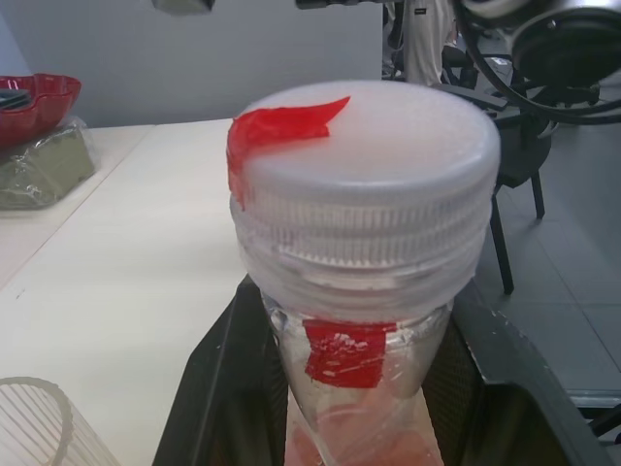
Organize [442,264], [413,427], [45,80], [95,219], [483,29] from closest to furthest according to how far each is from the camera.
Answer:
1. [442,264]
2. [413,427]
3. [483,29]
4. [95,219]
5. [45,80]

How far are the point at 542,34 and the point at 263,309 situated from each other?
0.246 metres

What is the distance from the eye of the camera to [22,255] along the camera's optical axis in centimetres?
36.9

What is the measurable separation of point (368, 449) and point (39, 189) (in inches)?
18.79

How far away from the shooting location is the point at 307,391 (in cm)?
6.7

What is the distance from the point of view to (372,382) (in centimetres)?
6.2

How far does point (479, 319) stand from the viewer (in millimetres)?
61

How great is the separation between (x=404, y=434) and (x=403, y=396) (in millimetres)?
15

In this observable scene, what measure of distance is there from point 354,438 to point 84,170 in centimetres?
52.5

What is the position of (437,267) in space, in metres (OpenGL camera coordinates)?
(0.018, -0.005, -0.055)

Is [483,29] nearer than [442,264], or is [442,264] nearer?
[442,264]

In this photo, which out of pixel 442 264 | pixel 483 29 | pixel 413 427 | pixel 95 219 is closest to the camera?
pixel 442 264

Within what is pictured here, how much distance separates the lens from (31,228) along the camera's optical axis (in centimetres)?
40.7

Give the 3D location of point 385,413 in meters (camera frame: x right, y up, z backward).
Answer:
(0.014, -0.033, -0.070)

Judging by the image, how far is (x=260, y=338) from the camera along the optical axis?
61 mm

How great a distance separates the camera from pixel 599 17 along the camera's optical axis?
0.673 ft

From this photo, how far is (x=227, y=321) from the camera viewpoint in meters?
0.064

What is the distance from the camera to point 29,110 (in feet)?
1.343

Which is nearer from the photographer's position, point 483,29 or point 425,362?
point 425,362

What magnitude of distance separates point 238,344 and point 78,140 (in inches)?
20.60

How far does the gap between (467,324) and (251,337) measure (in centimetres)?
3.4

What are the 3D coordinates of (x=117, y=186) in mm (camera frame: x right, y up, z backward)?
(-237, 58, -473)

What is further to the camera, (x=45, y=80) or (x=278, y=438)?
(x=45, y=80)
